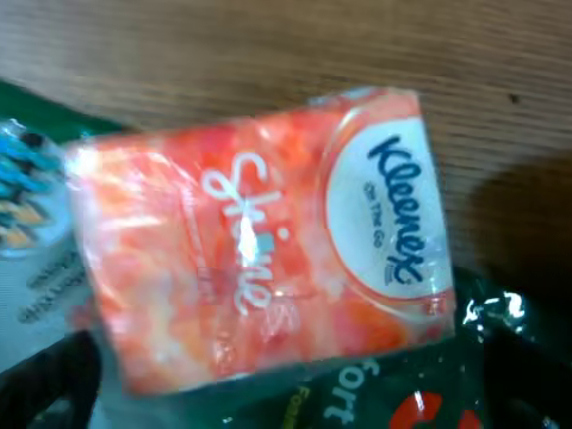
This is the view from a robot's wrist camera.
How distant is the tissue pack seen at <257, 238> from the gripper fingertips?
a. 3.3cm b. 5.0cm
a
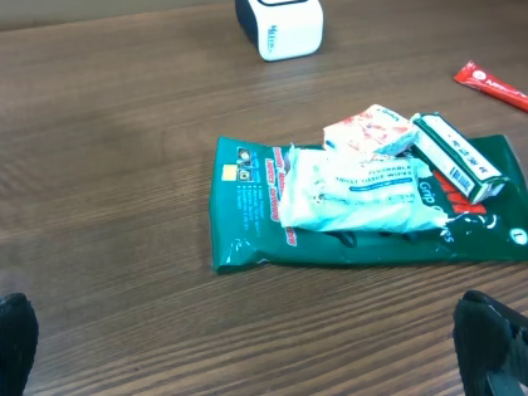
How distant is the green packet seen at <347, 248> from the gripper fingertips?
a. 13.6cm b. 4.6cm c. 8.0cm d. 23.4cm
d
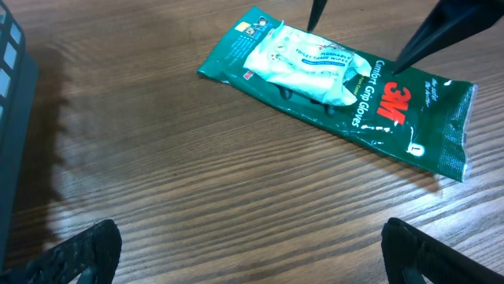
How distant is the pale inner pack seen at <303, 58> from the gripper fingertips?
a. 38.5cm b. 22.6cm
b
